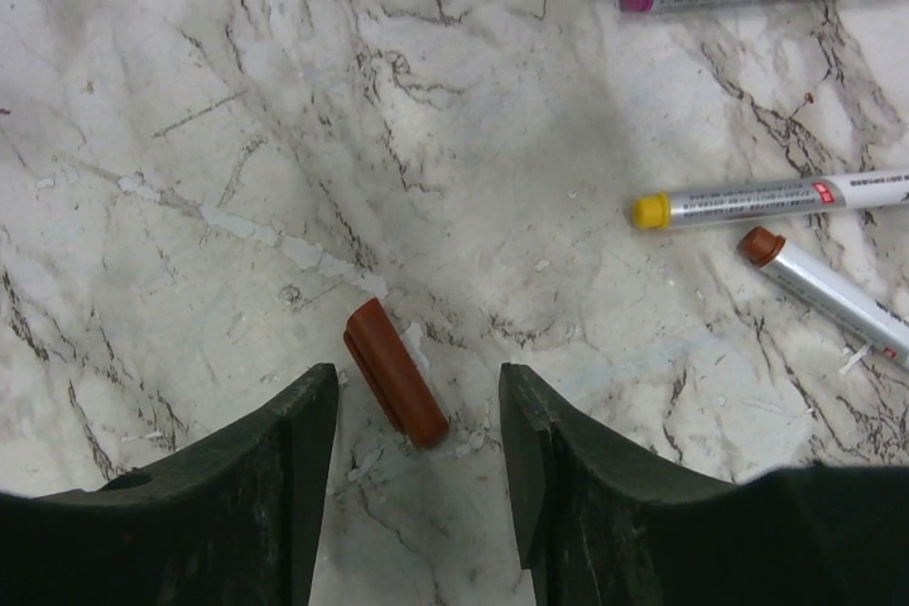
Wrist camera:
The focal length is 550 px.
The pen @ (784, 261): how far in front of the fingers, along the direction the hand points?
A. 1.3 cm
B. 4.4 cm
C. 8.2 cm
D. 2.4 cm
D.
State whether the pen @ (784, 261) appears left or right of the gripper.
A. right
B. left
A.
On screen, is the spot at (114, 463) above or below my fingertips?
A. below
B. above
A.
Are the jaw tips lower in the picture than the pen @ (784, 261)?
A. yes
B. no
A.
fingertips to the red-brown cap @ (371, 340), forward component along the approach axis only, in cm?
0.9 cm
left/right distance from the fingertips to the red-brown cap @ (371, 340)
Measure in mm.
13 mm left
